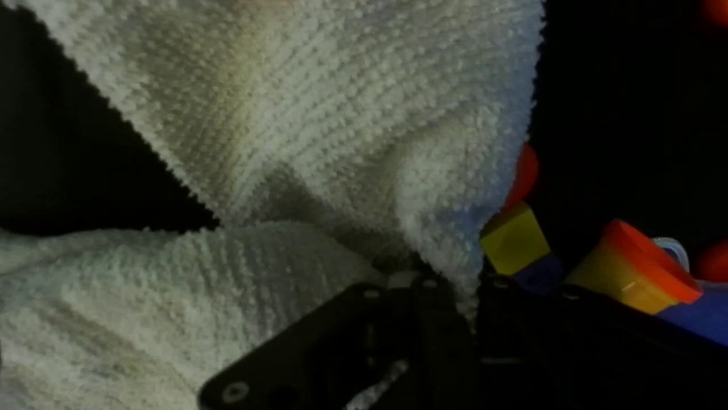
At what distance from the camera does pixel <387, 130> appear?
The estimated depth of pixel <387, 130> from the camera is 12.6 centimeters.
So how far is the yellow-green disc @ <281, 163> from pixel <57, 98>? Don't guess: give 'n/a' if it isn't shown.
n/a
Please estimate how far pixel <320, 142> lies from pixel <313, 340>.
Pixel <320, 142> and pixel <313, 340> sit about 6.2 centimeters from each other.
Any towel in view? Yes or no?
Yes.
